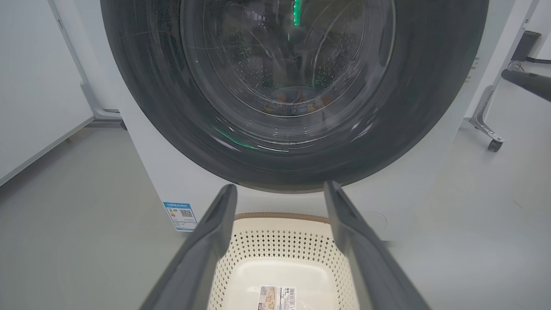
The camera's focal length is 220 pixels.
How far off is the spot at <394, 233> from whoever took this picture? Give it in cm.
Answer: 53.8 centimeters.
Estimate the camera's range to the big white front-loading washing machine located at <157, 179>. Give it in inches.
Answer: 20.0 inches.
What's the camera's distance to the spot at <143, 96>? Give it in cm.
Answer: 35.4 centimeters.
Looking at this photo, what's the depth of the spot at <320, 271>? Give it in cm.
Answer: 51.8 centimeters.
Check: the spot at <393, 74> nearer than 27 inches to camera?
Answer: Yes.
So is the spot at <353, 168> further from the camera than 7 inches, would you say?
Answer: Yes.
